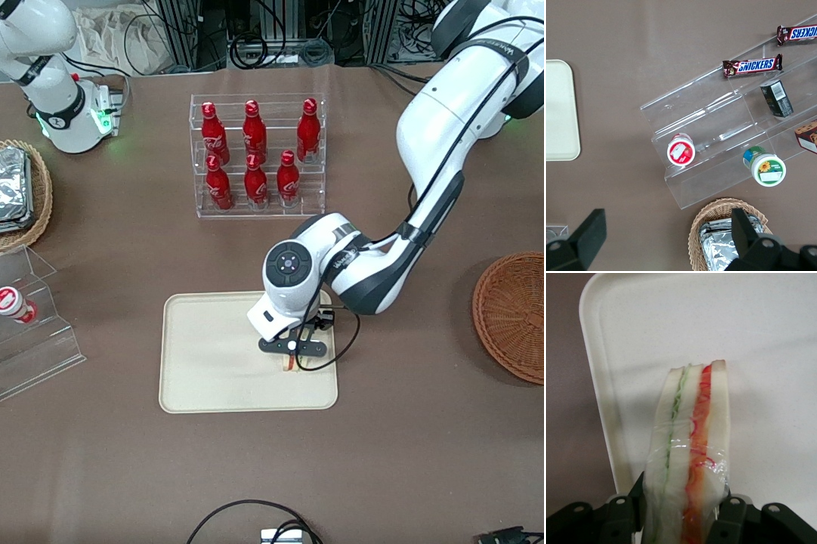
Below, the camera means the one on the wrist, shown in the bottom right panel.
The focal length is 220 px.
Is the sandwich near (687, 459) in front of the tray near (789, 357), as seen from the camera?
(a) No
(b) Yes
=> (b)
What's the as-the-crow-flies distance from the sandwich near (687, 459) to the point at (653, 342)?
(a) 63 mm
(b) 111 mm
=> (b)
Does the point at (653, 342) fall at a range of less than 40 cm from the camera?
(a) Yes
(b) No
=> (a)
